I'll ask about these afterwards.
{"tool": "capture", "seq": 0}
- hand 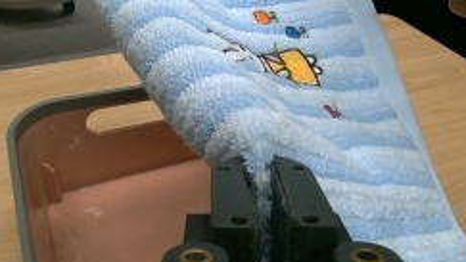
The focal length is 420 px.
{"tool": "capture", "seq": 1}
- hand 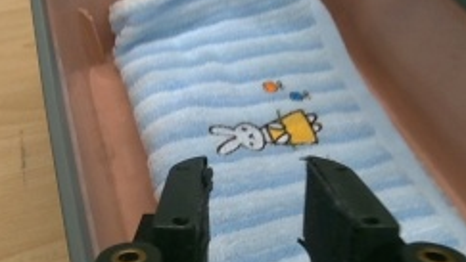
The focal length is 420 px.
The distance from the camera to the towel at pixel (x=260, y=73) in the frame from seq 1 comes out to 10.0 in.
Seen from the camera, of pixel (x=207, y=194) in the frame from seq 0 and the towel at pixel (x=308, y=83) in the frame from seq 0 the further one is pixel (x=207, y=194) in the frame from seq 0.
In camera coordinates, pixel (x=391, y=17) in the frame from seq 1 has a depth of 9.9 in.
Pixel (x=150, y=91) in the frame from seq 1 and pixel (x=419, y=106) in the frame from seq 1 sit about 6.0 in from each other.
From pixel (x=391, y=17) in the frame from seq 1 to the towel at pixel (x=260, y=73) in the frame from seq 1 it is 3.2 in.
